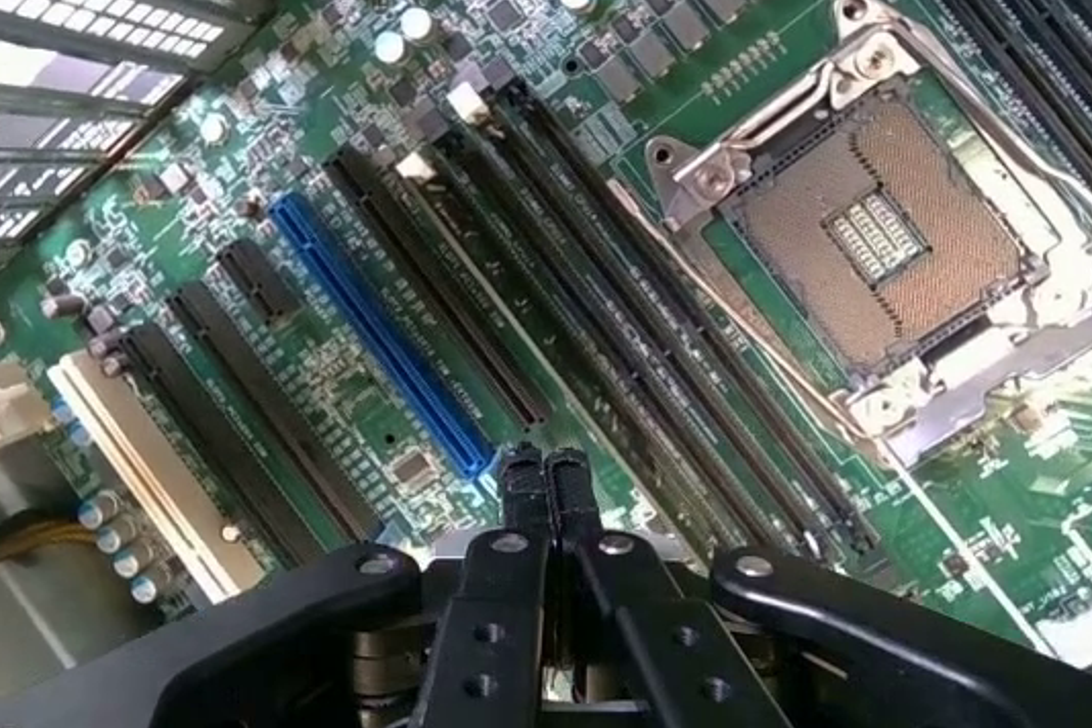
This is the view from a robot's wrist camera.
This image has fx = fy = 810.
From this photo, how wide is the empty processor socket? (in mm) Number only.
49
distance from camera to the empty processor socket? (in mm) Number only.
196
